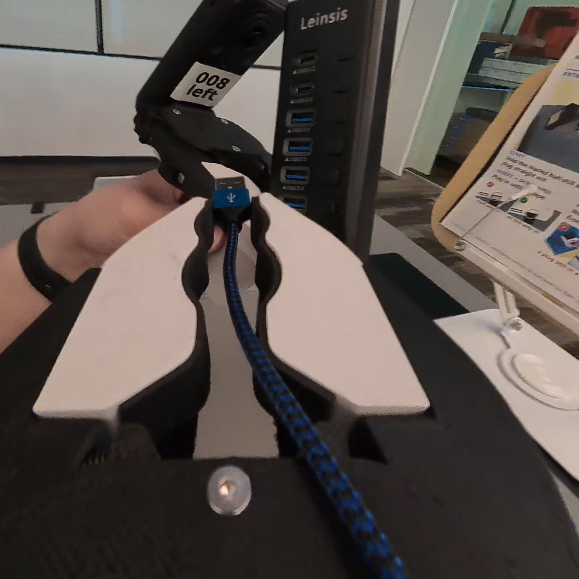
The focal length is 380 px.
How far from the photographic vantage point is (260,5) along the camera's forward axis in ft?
0.561

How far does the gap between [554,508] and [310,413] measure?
0.112 ft

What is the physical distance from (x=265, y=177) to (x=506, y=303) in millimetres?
439

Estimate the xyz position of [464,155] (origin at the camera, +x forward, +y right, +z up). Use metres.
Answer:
(3.596, 1.548, 1.267)

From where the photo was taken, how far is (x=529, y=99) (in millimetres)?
441

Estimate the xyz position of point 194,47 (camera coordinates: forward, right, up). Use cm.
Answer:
(18.3, -5.2, 13.2)

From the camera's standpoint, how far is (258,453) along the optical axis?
37.4cm

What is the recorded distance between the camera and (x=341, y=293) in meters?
0.090

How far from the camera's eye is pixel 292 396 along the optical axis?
72 millimetres

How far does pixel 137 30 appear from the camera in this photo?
7.258 ft

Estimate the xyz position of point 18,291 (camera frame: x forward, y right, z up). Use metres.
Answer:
(0.278, -0.216, -0.001)

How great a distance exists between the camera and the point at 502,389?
0.502m

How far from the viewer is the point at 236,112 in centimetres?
282.9

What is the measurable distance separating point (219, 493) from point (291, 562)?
0.040ft

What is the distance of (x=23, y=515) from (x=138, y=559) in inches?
0.63

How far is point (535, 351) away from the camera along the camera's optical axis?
56.6 centimetres
